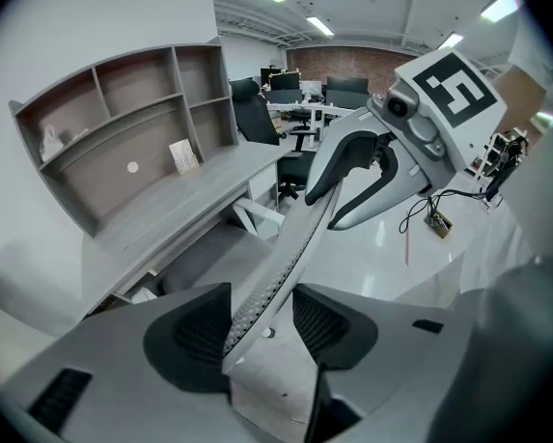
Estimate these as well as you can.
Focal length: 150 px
### What distance is point (261,79) from the camera at in meters? Just the number.
3.172

### How far is point (369,190) from me, looking through this camera in meters? Just the number.
0.116

### Please tell me the depth of point (311,106) as seen from the camera. [meters] Just the number.
1.935

